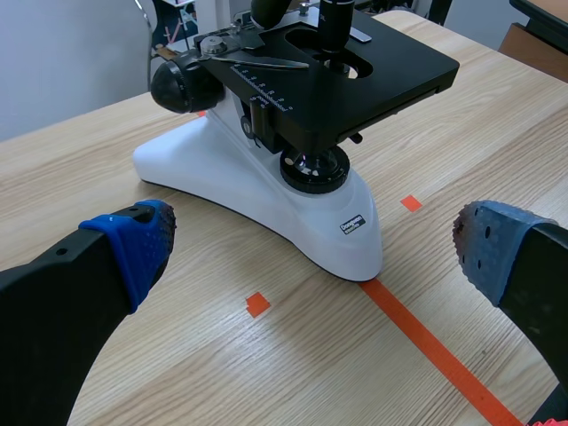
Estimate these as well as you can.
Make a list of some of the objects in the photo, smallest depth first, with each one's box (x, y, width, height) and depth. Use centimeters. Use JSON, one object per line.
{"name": "white and black microscope", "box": [134, 0, 325, 281], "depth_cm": 21.4}
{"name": "orange tape strip", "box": [361, 280, 162, 146], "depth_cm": 28.4}
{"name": "orange tape square", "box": [246, 292, 25, 26], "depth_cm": 32.6}
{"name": "orange tape square", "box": [401, 195, 21, 17], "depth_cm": 40.7}

